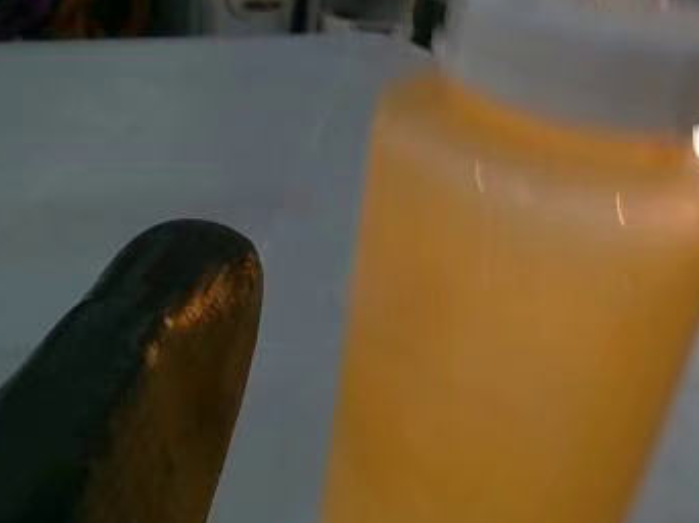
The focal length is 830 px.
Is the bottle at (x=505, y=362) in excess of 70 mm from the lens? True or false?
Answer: True.
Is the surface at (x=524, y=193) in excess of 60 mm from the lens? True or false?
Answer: True.
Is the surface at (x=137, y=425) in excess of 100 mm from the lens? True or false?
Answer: False.
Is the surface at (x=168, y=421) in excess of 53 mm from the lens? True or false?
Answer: True.
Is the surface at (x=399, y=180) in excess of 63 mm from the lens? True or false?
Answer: True.
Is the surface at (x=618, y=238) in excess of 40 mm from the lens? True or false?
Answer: True.
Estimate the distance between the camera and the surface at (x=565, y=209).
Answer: About 97 mm.
